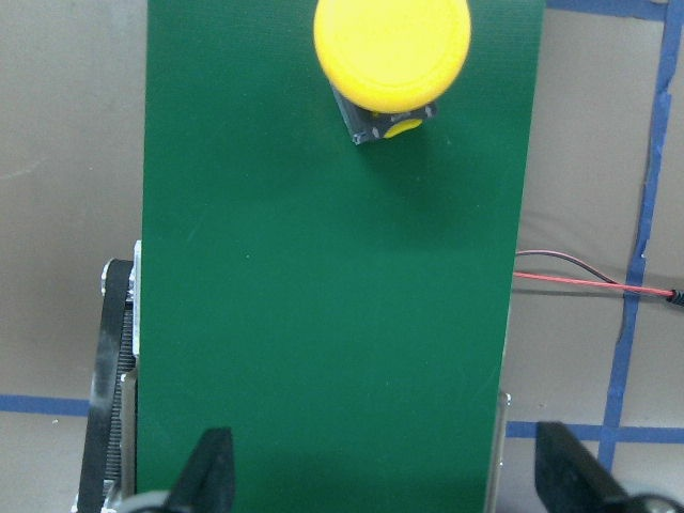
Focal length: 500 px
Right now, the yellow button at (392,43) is 11.7 centimetres from the gripper tips.
